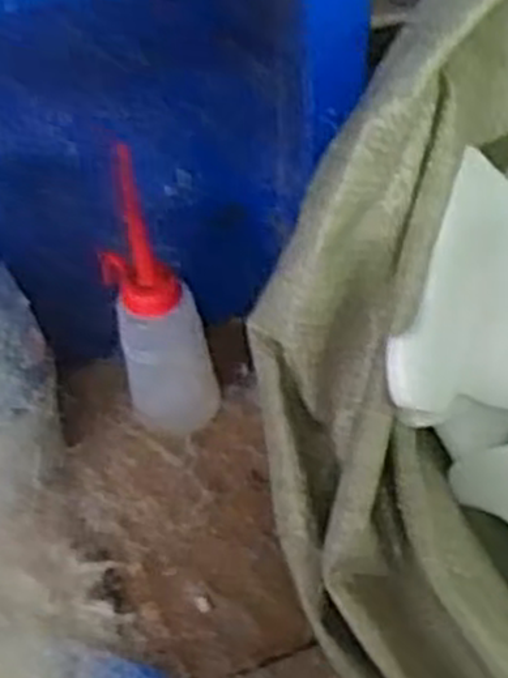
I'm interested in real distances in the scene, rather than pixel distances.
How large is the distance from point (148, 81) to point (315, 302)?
16.6 cm

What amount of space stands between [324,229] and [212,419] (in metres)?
0.207

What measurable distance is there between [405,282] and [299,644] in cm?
20.2

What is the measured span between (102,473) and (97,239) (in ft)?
0.450

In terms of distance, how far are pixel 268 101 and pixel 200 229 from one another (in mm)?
89

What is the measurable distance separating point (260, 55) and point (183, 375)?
0.617 feet

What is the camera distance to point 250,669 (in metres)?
0.527

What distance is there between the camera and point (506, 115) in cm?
55.7

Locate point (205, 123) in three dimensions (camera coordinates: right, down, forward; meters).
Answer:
(-0.026, -0.119, 0.592)

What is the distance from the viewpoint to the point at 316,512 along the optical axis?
48.8 cm

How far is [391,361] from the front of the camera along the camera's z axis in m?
0.450

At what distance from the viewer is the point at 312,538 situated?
48.5cm

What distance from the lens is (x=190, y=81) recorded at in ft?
1.871

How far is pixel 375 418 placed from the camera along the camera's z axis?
473 mm

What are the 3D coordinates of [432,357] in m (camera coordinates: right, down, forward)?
(0.085, 0.009, 0.483)

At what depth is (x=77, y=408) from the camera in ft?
2.086

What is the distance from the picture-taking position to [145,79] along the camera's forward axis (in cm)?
56.3

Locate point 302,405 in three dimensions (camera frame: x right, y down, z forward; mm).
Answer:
(24, 33, 503)
